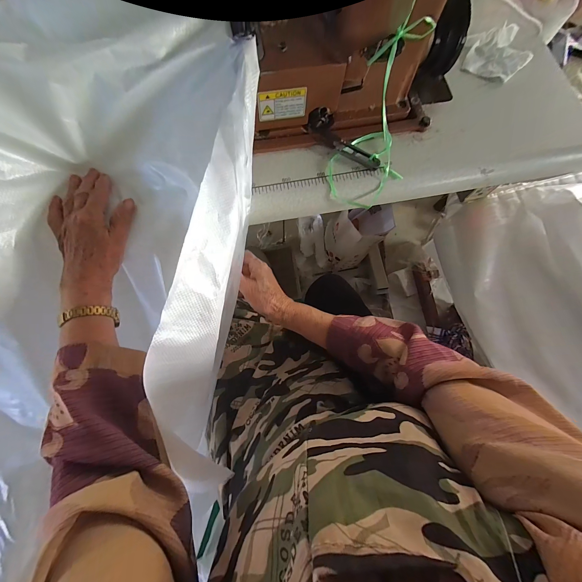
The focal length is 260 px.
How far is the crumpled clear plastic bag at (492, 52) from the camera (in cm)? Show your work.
Edge pixels: (464, 56), (533, 55)
Real span: about 11.4 cm
Span in the image = sqrt((533 - 464)^2 + (56 - 55)^2) = 69 px
Distance from the camera = focal length * real span / span in the image = 260 * 11.4 / 69 = 43.0 cm
